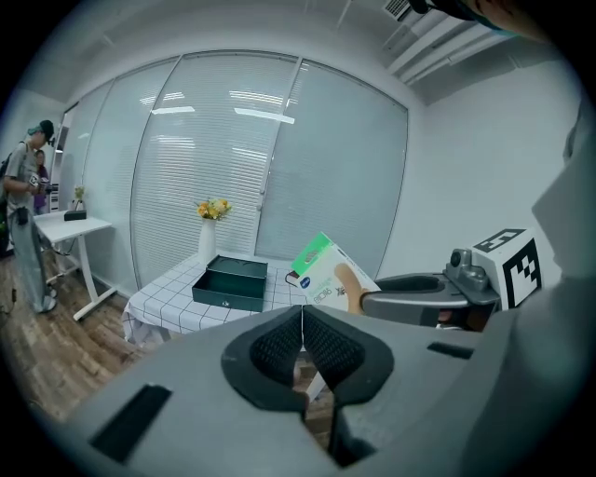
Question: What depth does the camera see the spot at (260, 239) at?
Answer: approx. 94.6 centimeters

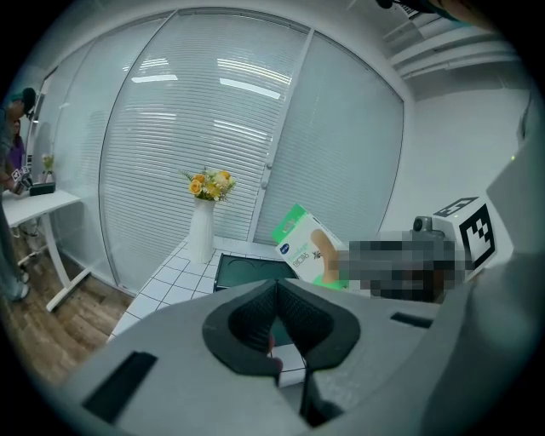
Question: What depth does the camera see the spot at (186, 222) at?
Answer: approx. 62.9 centimeters

